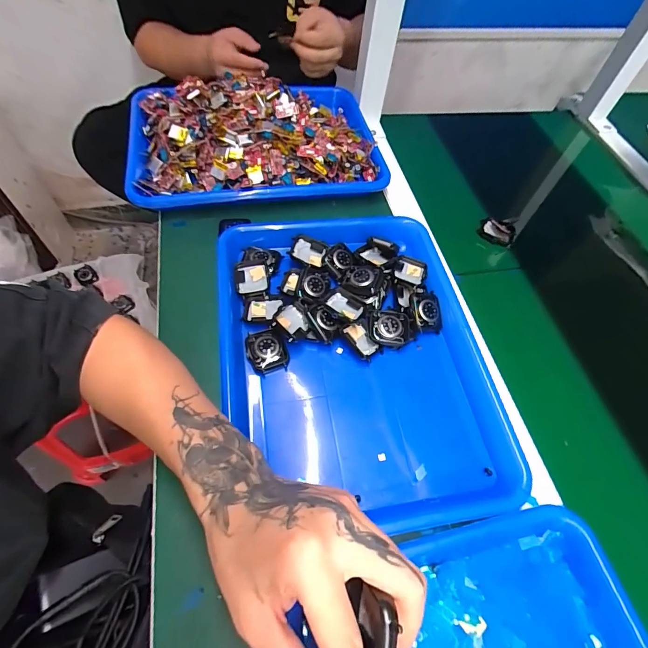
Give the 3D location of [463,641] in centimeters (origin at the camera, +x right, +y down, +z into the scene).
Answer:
(9.9, 22.6, 26.5)

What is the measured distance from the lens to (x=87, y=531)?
0.39m

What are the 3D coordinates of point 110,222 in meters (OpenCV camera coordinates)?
(-0.769, -0.366, 1.343)

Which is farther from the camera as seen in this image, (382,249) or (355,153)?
(355,153)

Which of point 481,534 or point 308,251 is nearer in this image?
point 481,534

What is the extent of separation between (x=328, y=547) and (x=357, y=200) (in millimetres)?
445

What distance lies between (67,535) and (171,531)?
6.75 inches

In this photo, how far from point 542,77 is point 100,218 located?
1.63m

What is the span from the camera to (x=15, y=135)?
39.94 inches

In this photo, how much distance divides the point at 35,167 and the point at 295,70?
869mm

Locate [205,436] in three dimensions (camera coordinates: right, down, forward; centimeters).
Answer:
(-8.0, 7.6, 25.2)

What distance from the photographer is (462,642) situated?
26.5 cm

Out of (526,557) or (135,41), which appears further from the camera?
(135,41)

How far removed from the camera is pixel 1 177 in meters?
0.99

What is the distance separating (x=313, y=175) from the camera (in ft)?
1.60

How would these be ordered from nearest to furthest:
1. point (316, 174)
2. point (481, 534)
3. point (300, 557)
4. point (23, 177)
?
point (300, 557) < point (481, 534) < point (316, 174) < point (23, 177)

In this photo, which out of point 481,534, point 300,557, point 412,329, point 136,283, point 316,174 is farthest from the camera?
point 136,283

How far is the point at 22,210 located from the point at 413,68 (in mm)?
1263

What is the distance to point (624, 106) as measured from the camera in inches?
28.11

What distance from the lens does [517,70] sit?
4.154ft

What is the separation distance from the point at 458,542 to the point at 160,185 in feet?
1.62

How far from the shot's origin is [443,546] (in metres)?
0.28

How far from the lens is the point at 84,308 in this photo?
0.32m
